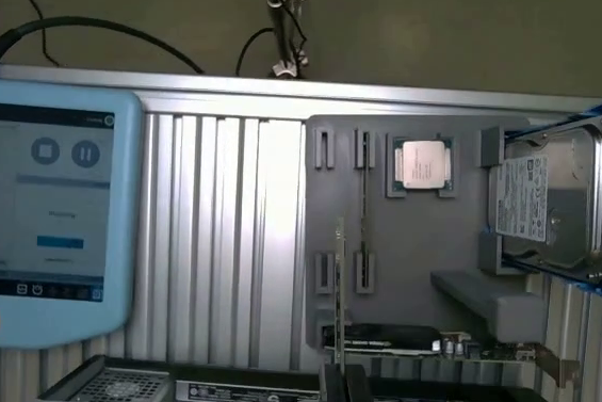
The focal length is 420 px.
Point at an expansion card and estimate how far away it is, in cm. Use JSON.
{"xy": [395, 338], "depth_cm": 32.1}
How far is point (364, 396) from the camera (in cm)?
11.2
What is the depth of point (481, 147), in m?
0.383
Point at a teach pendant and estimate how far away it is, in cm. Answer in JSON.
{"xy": [45, 226], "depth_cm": 36.0}
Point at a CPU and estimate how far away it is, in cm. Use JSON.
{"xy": [421, 162], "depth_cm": 37.1}
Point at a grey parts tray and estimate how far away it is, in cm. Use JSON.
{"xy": [458, 247], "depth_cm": 38.9}
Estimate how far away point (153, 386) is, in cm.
36.6
